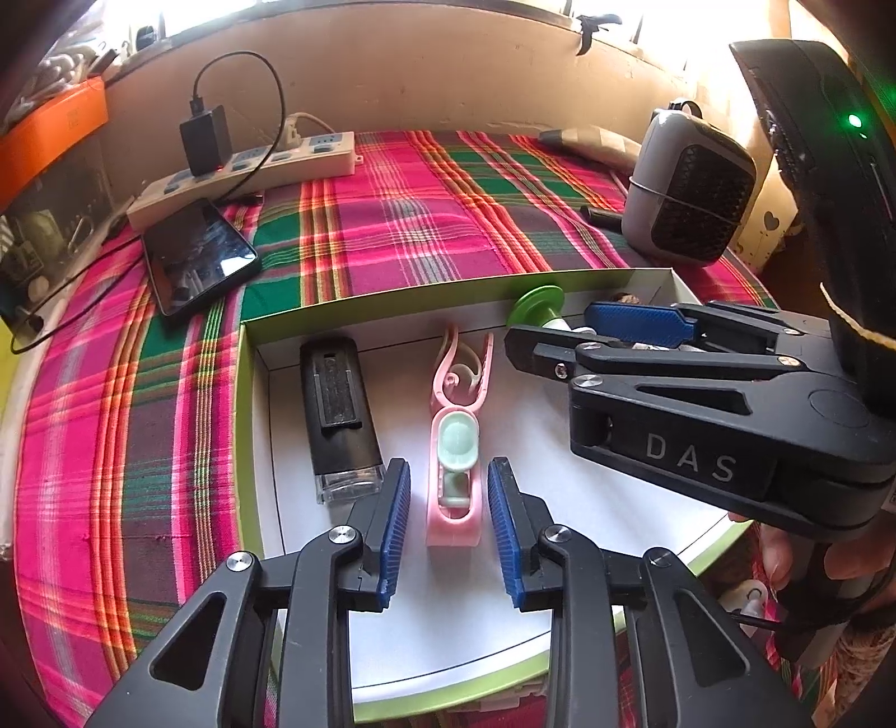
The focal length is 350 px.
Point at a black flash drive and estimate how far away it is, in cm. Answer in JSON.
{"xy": [336, 415], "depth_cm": 11.9}
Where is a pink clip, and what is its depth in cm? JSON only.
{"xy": [457, 437], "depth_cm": 11.8}
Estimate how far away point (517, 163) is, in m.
0.323
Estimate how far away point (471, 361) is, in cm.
14.7
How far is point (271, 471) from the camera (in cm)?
12.2
